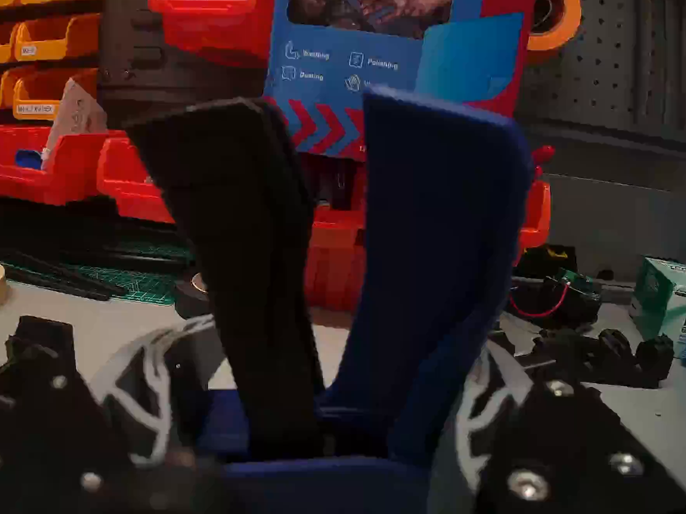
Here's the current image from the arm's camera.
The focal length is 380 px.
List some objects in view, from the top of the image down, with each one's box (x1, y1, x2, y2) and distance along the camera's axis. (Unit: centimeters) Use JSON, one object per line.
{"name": "orange plastic bin", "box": [14, 14, 100, 61], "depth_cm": 47.1}
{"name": "black plastic part", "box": [128, 100, 323, 459], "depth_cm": 7.0}
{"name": "red plastic bin", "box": [96, 136, 174, 223], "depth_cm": 34.9}
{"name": "green cutting mat", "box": [67, 265, 176, 305], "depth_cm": 38.5}
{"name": "black plastic part", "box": [517, 329, 673, 389], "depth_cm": 26.5}

